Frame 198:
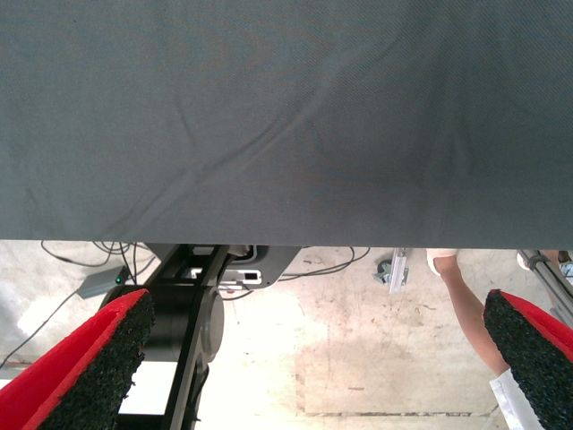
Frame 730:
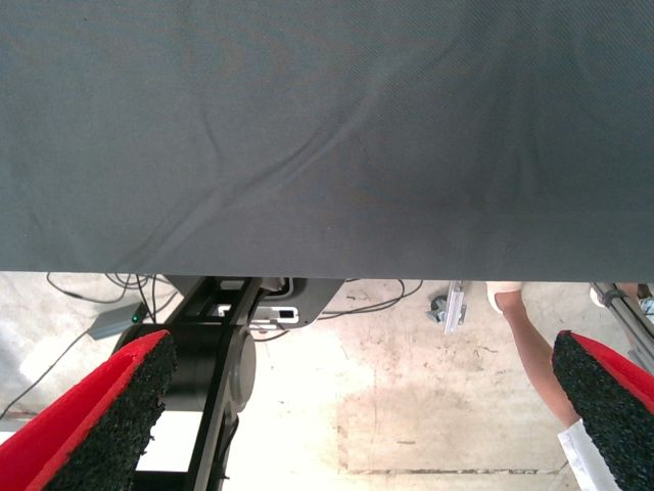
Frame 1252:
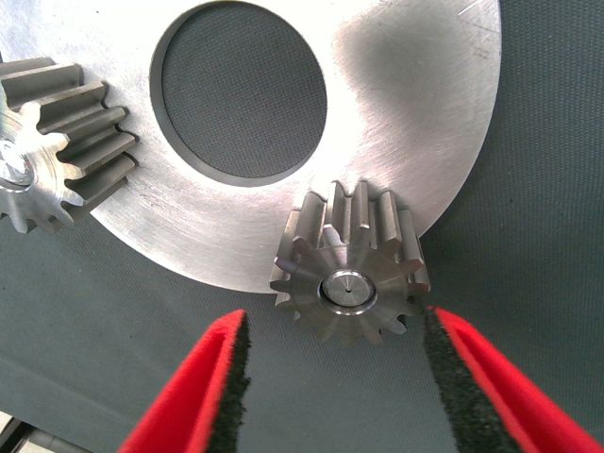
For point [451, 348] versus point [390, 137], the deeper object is point [390, 137].
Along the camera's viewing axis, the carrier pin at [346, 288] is 9 centimeters out.
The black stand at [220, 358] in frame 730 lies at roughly 52 centimeters from the camera.
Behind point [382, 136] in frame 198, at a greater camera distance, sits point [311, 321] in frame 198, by 157 centimeters.
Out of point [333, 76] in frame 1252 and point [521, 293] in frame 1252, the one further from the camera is point [521, 293] in frame 1252.
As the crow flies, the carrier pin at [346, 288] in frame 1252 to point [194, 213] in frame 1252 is 6 centimeters.
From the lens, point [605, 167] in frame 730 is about 21 centimeters away.
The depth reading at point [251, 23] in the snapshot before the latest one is 17 centimeters.
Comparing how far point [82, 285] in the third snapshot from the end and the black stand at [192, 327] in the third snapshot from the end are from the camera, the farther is point [82, 285] in the third snapshot from the end.
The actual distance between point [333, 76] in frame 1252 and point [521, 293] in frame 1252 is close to 10 centimeters.
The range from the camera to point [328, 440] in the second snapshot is 216 centimeters.
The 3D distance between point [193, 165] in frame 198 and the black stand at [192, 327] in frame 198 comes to 35 centimeters.
